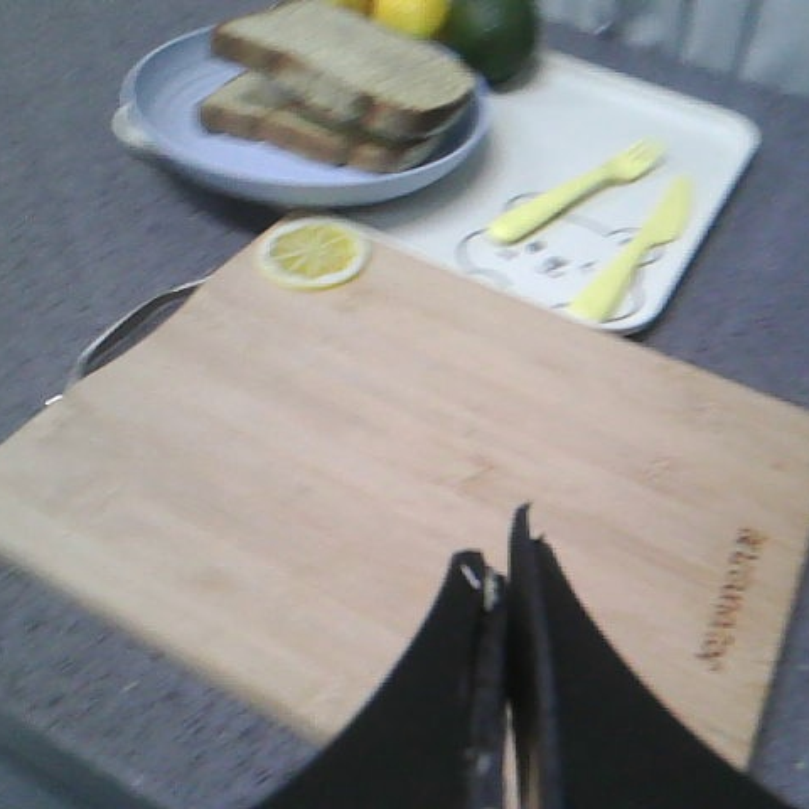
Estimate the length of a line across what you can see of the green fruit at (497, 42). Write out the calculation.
Actual size ≈ 7.1 cm
Endpoints: (442, 42), (536, 42)
Size in pixels = 536 - 442 = 94 px
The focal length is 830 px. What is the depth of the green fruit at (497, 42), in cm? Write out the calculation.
Distance = focal length · actual size / size in pixels = 830 · 7.1 / 94 = 62.7 cm
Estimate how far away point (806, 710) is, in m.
0.325
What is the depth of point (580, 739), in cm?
7.0
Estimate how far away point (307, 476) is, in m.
0.361
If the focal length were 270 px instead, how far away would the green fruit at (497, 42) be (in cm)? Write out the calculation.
Distance = focal length · actual size / size in pixels = 270 · 7.1 / 94 = 20.4 cm
